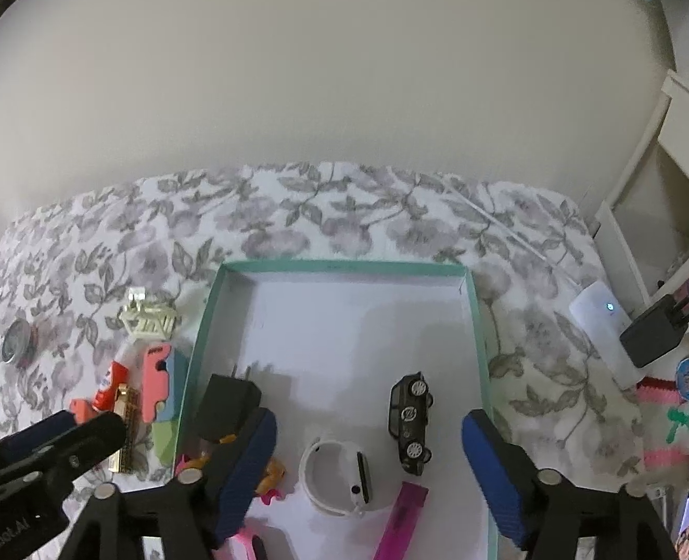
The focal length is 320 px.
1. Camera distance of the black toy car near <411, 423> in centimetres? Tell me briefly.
Approximately 19.5cm.
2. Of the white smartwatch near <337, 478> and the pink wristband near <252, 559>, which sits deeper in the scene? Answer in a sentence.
The white smartwatch is the farther one.
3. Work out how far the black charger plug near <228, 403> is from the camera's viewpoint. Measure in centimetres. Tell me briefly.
Roughly 21.2cm.
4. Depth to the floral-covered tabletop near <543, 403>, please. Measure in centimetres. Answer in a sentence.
The floral-covered tabletop near <543, 403> sits about 22.6cm away.
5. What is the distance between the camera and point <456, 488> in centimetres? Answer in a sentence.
It's roughly 19.0cm from the lens.
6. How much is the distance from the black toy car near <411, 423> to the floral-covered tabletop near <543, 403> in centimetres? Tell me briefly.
Approximately 13.4cm.
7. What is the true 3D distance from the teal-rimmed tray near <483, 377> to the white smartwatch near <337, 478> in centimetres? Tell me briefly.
Just about 13.5cm.
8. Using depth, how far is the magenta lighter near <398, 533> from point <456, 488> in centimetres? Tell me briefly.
Roughly 5.6cm in a straight line.
